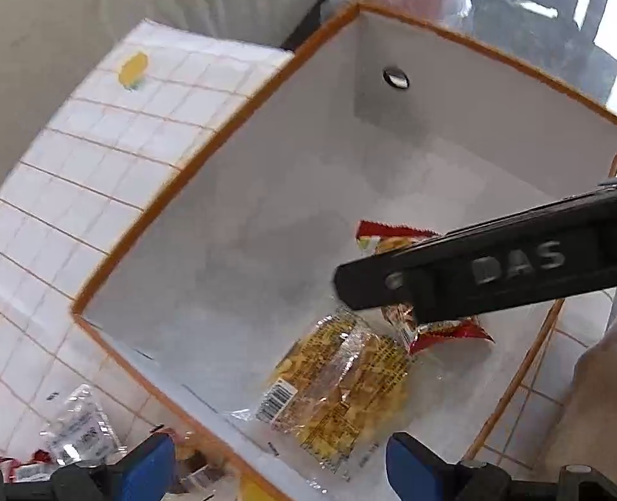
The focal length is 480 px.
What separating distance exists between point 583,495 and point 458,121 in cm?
33.7

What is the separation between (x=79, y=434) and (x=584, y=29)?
1.80 metres

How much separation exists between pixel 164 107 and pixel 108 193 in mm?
106

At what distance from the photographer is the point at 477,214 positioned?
346 millimetres

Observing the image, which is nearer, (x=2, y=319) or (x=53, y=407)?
(x=53, y=407)

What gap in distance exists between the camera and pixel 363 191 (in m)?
0.37

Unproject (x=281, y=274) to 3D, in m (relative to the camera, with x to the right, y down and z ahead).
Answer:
(-0.019, 0.017, 0.343)

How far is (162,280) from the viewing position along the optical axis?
0.28 metres

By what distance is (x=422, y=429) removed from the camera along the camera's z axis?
0.27m

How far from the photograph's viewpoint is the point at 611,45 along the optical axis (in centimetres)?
130.3

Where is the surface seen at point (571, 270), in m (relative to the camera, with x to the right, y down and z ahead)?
(0.058, 0.002, 0.094)

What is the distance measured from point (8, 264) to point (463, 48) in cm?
43.2

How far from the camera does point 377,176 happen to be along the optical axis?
0.37 metres

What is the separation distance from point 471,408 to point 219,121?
1.051ft

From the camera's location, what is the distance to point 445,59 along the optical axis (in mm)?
323

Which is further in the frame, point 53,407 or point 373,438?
point 53,407

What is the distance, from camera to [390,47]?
34.5 centimetres

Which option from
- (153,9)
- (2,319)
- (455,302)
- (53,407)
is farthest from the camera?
(153,9)

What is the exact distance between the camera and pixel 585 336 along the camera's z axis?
0.29 metres

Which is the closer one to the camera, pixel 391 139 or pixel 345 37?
pixel 345 37

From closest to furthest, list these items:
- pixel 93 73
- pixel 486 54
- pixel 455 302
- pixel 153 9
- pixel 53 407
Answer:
pixel 455 302 < pixel 486 54 < pixel 53 407 < pixel 93 73 < pixel 153 9

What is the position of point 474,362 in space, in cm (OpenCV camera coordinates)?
(10.8, 6.9, 29.1)

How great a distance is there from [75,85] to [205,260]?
1.183 ft
